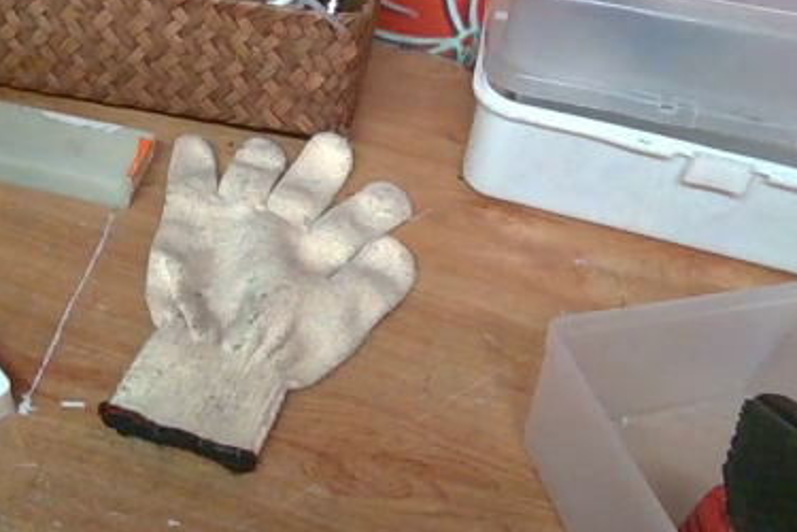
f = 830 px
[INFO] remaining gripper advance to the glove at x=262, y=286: 24 cm
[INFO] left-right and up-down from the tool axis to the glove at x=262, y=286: left 4 cm and down 15 cm
